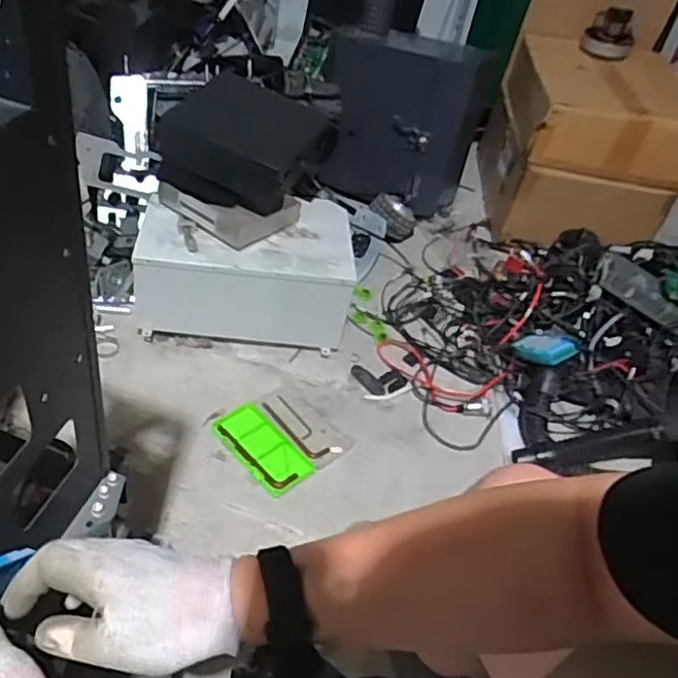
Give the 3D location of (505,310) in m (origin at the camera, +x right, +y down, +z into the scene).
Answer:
(0.349, -0.063, 1.487)

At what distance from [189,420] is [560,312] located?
2.662ft

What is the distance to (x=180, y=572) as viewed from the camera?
0.403 metres

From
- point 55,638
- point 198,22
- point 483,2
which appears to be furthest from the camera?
point 483,2

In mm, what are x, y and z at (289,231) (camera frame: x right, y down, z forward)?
(-109, -222, 1316)

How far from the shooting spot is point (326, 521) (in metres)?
1.071

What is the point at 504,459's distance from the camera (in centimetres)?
124.3

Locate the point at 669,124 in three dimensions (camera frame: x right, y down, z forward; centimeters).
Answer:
(70.7, -47.5, 155.7)

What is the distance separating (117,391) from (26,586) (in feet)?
2.723

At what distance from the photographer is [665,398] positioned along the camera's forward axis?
135.3 centimetres

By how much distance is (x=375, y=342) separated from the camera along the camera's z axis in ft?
4.661

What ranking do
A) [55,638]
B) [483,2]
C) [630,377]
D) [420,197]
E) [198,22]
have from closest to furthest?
1. [55,638]
2. [630,377]
3. [198,22]
4. [420,197]
5. [483,2]

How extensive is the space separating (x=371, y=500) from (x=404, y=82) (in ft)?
3.243

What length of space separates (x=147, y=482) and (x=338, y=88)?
3.341 feet

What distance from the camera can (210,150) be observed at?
1.285 metres

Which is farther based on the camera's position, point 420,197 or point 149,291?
point 420,197

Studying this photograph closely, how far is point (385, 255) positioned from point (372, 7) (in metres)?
1.139

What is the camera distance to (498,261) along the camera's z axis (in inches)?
67.20

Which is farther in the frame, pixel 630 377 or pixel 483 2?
pixel 483 2

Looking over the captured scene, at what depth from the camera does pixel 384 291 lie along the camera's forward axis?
1556 mm

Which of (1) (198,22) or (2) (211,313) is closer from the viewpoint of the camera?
(2) (211,313)

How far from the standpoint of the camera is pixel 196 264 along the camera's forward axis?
3.902 feet

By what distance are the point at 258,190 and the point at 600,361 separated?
75.9 cm
